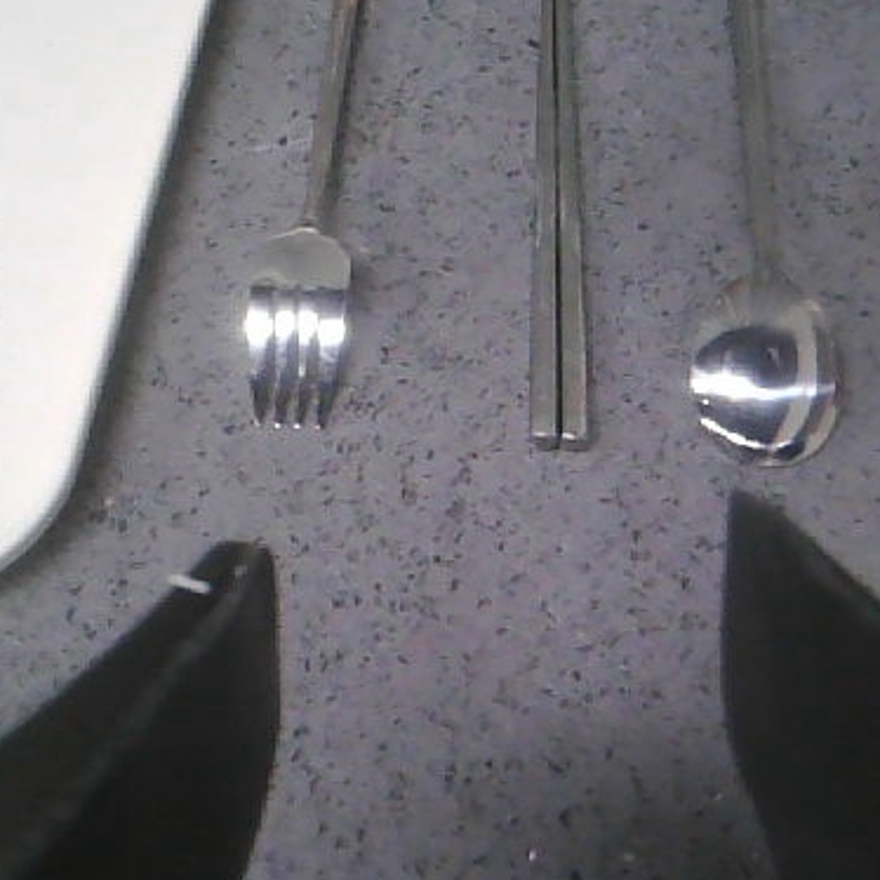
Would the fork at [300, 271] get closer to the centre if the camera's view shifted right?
No
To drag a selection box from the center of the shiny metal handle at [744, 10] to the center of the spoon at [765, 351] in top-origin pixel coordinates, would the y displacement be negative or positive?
Positive
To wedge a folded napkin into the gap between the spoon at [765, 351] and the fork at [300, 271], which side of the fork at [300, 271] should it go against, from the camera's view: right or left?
Right
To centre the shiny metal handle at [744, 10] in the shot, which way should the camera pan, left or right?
Right
